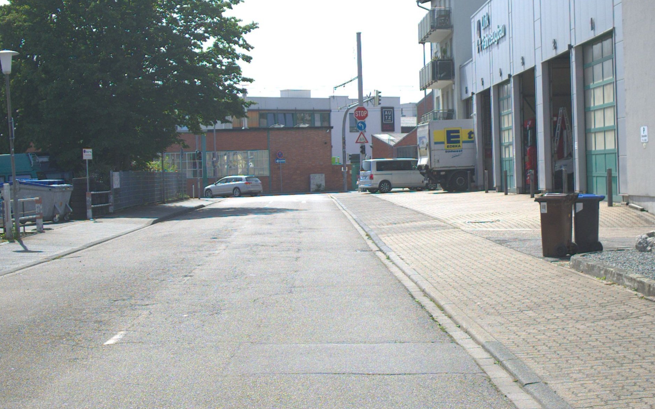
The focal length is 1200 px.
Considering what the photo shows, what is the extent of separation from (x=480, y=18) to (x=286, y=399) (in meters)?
58.1

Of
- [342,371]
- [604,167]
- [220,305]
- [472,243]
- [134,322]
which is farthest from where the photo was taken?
[604,167]

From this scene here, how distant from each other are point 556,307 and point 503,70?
42.5m

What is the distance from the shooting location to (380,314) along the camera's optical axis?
1278cm

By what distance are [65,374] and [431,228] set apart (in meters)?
18.6

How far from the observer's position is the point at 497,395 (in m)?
8.20

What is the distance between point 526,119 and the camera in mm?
48197

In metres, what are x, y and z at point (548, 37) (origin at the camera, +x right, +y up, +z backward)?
(7.89, 5.93, -42.85)

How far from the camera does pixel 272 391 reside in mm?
8410

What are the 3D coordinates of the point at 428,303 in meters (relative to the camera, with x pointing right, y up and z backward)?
(1.16, -1.13, -13.86)

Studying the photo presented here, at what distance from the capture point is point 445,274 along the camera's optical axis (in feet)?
54.8

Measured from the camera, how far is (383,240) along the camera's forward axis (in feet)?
83.0

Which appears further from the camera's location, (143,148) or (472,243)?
(143,148)

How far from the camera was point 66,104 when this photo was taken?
4753 cm

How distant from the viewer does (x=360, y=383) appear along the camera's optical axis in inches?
341

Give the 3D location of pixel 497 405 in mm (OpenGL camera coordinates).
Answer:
(1106, -1304, -7842)

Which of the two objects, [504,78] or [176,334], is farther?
[504,78]

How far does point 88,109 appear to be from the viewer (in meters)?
49.8

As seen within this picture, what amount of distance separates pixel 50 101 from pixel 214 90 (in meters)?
6.93

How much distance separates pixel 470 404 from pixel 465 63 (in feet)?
190

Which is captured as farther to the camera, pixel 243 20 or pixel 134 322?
pixel 243 20

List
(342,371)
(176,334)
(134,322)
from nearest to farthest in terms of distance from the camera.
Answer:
(342,371) → (176,334) → (134,322)

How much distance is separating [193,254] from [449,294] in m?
9.08
